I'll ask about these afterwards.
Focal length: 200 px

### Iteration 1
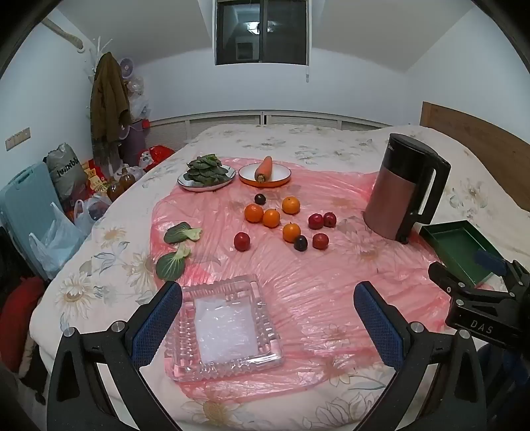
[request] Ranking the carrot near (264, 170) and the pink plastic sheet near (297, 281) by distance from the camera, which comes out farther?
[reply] The carrot.
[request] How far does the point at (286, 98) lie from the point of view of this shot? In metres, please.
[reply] 1.78 metres.
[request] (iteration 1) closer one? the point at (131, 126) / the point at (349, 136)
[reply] The point at (349, 136).

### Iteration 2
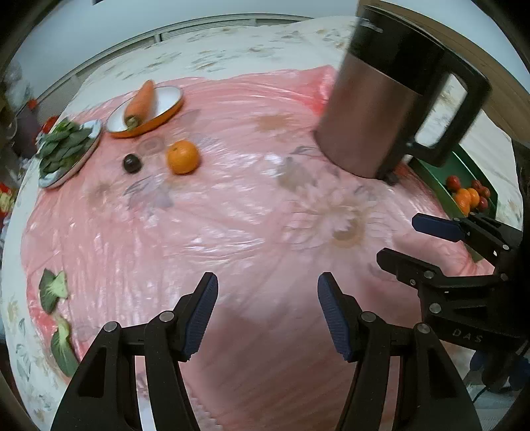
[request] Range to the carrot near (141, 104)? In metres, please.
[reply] 0.26 metres.
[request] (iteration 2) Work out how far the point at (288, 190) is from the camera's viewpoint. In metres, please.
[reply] 0.23 metres.
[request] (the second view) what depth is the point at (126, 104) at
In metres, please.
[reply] 0.32 metres.

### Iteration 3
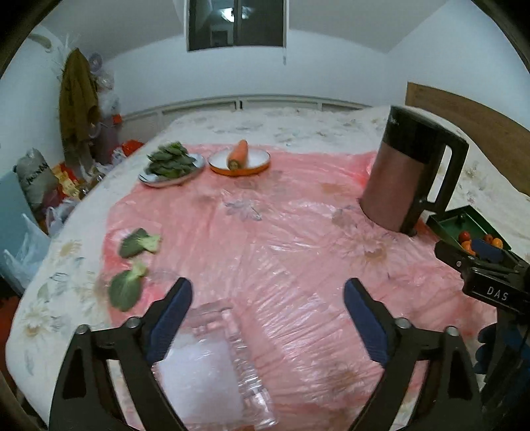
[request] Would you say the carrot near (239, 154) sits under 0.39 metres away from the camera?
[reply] No.
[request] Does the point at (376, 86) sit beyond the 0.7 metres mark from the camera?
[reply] Yes.
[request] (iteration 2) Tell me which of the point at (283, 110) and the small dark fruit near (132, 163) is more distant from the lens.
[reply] The point at (283, 110).
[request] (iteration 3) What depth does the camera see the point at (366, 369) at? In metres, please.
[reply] 0.15 metres.
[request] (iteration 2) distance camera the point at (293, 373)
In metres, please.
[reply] 0.14 metres.
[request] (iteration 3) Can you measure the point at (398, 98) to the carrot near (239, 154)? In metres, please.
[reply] 2.42 metres.
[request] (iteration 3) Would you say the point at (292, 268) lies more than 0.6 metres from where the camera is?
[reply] No.
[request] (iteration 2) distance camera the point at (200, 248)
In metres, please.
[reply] 0.19 metres.
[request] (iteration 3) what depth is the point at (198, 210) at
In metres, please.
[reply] 0.37 metres.
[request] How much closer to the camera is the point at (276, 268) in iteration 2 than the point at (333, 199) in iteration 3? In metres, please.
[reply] 0.23 metres.
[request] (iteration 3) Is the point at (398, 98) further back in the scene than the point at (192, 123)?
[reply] Yes.
